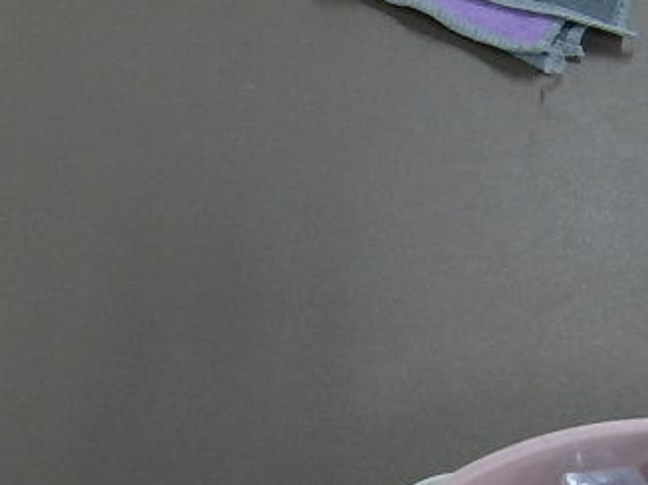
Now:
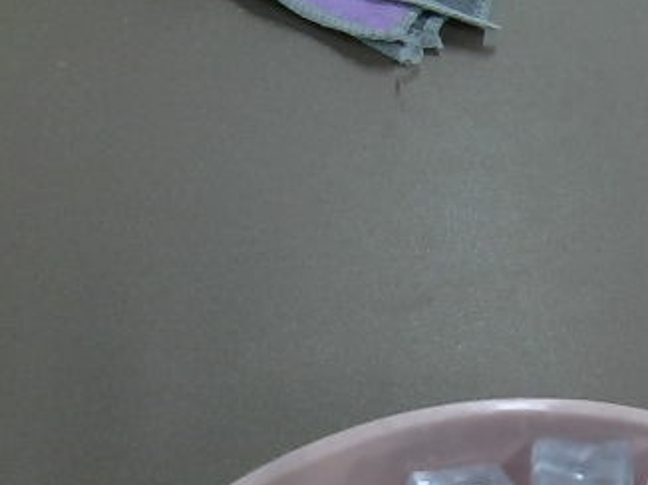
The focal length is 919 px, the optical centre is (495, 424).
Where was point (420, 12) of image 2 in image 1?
[563, 24]
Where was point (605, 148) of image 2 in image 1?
out of view
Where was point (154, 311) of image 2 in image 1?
[335, 310]
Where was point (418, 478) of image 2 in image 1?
[569, 478]
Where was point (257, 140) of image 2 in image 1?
[418, 151]
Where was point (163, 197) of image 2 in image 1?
[340, 207]
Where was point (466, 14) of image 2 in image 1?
[605, 23]
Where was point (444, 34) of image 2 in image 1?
[585, 43]
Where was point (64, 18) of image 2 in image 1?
[250, 44]
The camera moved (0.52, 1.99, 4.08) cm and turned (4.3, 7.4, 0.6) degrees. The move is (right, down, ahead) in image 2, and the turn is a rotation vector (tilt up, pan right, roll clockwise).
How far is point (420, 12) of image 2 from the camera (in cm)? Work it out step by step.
In image 1: (563, 24)
Lens distortion: small
Corrected for the turn = (563, 24) rotated by (-4.3, -7.4, -0.6) degrees = (440, 104)
Disparity in y = 104 − 12 = 92 px
Pixels from centre = 104 − 424 = -320 px
Depth = (focal length × move down − pixels from centre × move ahead) / disparity = (919 × 1.99 − (-320) × 4.08) / 92 = (1828.81 − (-1305.6)) / 92 = 3134.41 / 92 = 34.1 cm
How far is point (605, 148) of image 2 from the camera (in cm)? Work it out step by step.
In image 1: out of view, so can't triangulate
Depth ≈ 34.0 cm
